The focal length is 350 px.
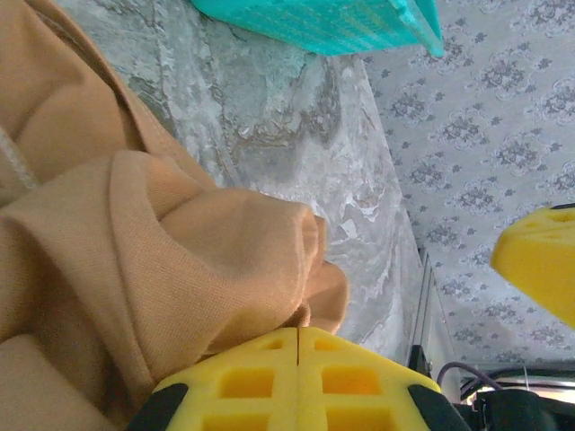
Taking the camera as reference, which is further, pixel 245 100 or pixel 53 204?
pixel 245 100

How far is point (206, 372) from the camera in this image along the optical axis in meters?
0.067

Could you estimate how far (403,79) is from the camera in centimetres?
51.9

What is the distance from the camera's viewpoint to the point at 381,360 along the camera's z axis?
72 millimetres

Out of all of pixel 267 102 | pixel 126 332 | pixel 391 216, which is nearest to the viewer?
pixel 126 332

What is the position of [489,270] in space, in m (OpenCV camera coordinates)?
(0.340, 0.094, 0.602)

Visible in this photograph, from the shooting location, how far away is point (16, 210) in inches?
2.75

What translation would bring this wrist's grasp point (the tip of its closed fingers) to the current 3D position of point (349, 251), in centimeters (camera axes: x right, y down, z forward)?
(5.2, -0.2, 23.4)

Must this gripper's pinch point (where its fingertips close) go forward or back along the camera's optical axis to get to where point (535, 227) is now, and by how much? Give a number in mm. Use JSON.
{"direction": "forward", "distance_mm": 38}

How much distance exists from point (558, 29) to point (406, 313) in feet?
1.305

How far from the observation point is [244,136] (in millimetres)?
217

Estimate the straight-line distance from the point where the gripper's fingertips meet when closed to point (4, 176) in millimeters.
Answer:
93

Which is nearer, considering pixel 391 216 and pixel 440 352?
pixel 391 216

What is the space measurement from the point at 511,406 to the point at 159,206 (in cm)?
38.3

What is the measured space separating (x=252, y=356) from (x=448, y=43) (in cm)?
53.0

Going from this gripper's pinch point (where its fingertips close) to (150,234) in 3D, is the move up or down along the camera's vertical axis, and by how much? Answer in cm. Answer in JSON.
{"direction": "up", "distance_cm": 3.1}

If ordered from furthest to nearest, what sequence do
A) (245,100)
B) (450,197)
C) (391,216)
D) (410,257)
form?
1. (450,197)
2. (410,257)
3. (391,216)
4. (245,100)

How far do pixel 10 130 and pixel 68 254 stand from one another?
0.066 metres

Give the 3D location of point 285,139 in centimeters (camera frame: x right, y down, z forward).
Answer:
(-0.5, -5.6, 25.9)

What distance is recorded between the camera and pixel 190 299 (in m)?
0.069

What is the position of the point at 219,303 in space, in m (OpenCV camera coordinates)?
(-0.014, 0.017, 0.070)

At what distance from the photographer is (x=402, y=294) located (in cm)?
45.2

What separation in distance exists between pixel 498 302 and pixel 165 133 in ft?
2.158

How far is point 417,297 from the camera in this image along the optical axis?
521 mm

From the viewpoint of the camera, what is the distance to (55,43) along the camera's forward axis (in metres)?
0.114

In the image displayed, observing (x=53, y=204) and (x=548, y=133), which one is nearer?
(x=53, y=204)

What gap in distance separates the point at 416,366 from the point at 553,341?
1.160ft
